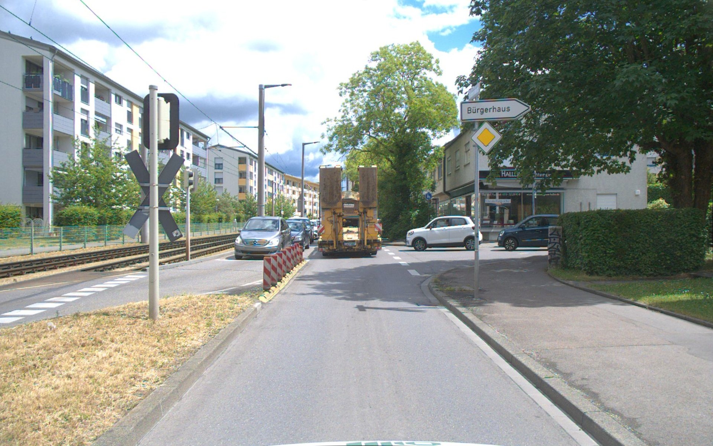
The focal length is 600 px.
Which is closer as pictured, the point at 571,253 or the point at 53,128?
the point at 571,253

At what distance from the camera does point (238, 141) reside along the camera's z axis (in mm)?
38562

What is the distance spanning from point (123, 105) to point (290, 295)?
5483cm

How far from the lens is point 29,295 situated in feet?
38.3

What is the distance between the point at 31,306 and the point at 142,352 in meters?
4.97

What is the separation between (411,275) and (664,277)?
20.8 ft

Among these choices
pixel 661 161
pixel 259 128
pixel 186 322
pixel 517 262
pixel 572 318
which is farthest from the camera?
pixel 259 128

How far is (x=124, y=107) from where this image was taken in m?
60.4

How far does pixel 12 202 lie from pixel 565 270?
4482 cm

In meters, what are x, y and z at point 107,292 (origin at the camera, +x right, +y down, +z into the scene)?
(-5.14, 1.40, 12.07)

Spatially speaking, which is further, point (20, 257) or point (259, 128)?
point (259, 128)

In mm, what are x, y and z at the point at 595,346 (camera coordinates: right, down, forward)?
(2613, 1364, 6727)

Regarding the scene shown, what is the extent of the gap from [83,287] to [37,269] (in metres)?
7.57

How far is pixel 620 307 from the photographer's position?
9.44 m

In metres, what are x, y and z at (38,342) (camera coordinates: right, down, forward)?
(-3.64, 1.32, 6.73)

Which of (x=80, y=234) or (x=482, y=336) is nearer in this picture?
(x=482, y=336)

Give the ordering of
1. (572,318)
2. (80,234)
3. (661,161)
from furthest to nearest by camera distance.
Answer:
(80,234) → (661,161) → (572,318)

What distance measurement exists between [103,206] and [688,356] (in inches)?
1618

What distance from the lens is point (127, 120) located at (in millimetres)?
61368

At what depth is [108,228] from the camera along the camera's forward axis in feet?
129

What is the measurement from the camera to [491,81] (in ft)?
57.7

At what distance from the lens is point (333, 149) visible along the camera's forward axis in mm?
45155

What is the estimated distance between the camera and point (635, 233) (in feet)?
44.2
